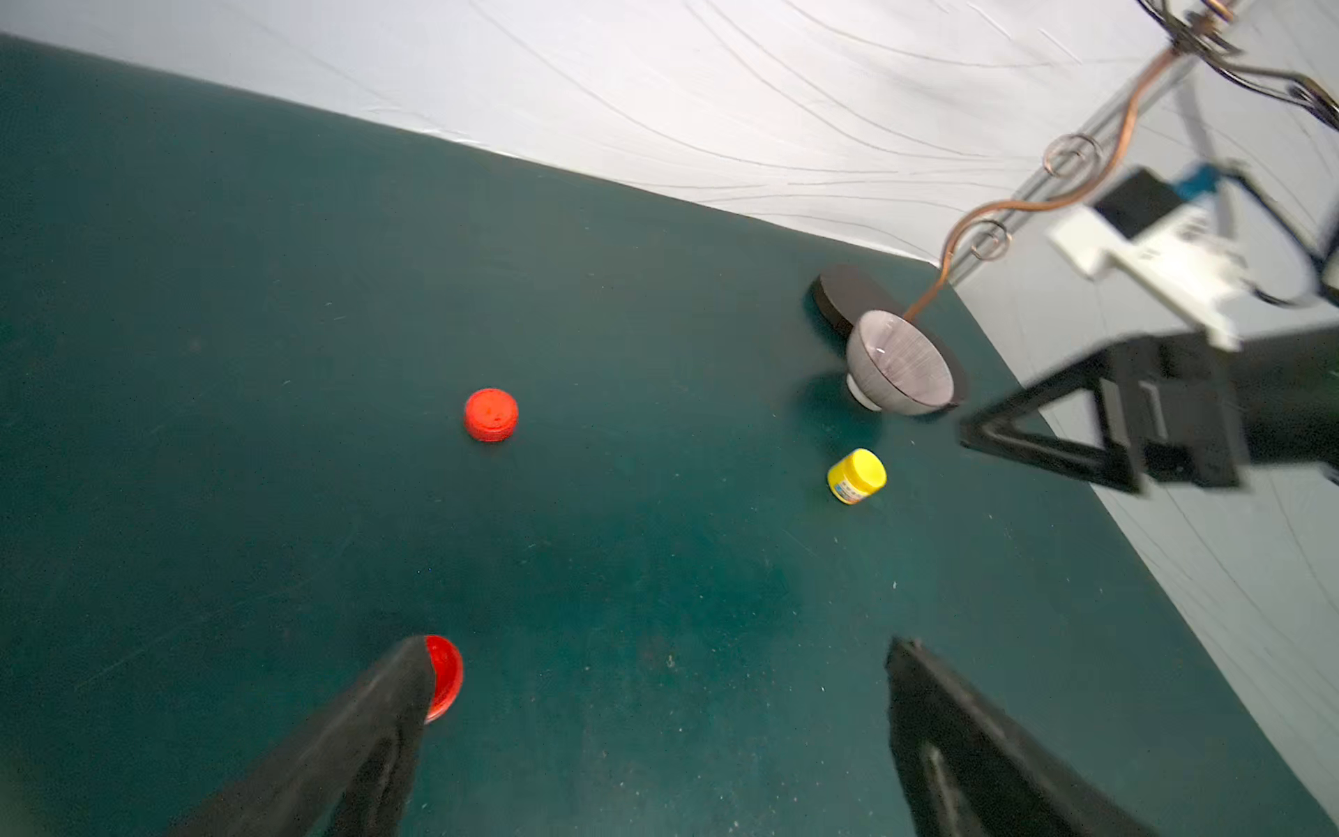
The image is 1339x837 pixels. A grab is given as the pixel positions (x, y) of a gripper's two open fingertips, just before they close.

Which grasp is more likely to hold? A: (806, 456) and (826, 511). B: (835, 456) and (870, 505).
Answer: B

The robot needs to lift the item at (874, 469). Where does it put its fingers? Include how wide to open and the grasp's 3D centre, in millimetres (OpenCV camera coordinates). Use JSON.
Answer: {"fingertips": [[827, 455], [869, 512]], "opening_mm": 55, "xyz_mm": [159, 63, 403]}

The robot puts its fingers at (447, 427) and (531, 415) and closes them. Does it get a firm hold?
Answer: Yes

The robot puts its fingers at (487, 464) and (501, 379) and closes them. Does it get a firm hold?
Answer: Yes

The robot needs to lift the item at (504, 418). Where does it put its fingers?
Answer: [[448, 412], [531, 425]]

